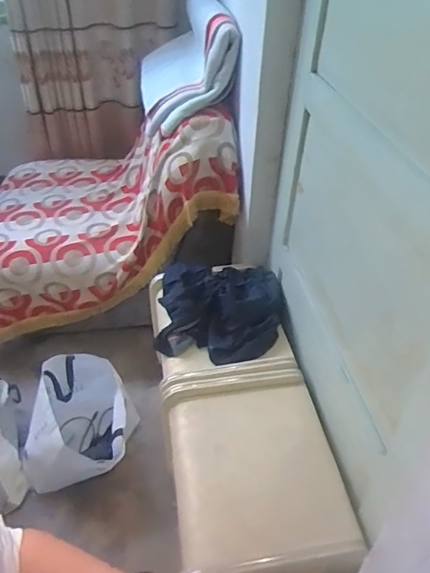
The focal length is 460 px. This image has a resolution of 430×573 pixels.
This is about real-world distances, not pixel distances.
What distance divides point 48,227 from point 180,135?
624mm

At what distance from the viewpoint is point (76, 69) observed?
2.01 metres

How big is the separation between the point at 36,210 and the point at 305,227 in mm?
1108

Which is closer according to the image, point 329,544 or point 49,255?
point 329,544

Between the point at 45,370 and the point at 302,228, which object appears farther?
the point at 45,370

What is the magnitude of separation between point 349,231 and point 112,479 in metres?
1.10

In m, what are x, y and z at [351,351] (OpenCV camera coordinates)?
(0.320, 0.150, 1.087)

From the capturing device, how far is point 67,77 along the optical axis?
1968 millimetres

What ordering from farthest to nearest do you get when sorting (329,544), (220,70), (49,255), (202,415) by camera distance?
(49,255) > (220,70) > (202,415) > (329,544)

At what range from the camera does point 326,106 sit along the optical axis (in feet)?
3.55

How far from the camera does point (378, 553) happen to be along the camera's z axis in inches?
27.68

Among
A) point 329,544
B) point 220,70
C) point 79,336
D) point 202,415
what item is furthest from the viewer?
point 79,336

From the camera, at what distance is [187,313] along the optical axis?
4.487 feet

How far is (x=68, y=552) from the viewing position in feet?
1.31

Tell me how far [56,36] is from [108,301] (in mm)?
1135

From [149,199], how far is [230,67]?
51.0cm

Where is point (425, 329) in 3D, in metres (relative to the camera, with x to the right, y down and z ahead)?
(0.330, 0.066, 0.723)

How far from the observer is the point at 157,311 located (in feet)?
5.14

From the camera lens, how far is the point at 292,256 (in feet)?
4.49

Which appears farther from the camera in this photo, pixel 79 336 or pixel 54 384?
pixel 79 336

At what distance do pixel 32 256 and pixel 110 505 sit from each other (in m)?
0.86

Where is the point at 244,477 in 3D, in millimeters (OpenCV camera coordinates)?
(66, 425, 1047)

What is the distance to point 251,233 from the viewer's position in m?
1.61
